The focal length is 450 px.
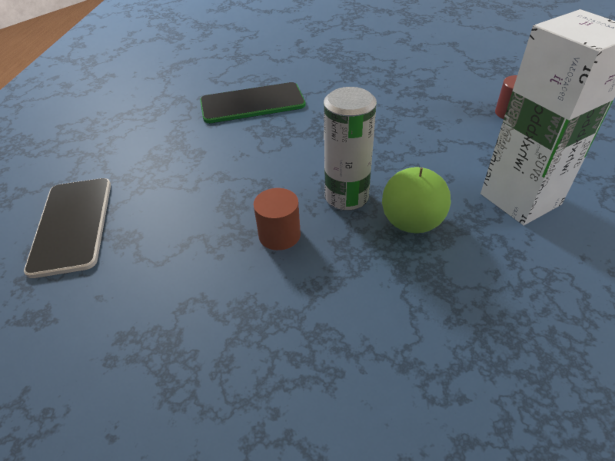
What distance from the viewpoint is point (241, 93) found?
0.722 m

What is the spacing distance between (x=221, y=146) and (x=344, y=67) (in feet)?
0.964

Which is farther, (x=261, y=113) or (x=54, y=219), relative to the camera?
(x=261, y=113)

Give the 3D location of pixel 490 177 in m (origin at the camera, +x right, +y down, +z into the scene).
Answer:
(0.211, -0.061, 0.520)

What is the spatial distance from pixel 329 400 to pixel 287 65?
61.1 centimetres

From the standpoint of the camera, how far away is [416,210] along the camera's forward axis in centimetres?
46.0

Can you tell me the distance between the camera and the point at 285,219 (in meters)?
0.464

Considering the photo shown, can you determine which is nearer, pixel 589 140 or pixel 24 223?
pixel 589 140

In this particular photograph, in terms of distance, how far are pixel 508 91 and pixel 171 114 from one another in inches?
19.51

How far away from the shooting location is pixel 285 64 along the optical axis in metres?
0.807

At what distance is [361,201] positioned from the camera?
0.525 metres

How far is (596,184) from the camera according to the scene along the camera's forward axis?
21.67 inches

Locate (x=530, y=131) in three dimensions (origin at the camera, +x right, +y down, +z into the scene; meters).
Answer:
(0.221, -0.099, 0.450)

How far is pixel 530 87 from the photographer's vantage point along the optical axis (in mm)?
430

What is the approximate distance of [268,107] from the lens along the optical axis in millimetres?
688

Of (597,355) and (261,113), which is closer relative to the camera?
(597,355)

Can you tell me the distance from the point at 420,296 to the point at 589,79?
9.42 inches
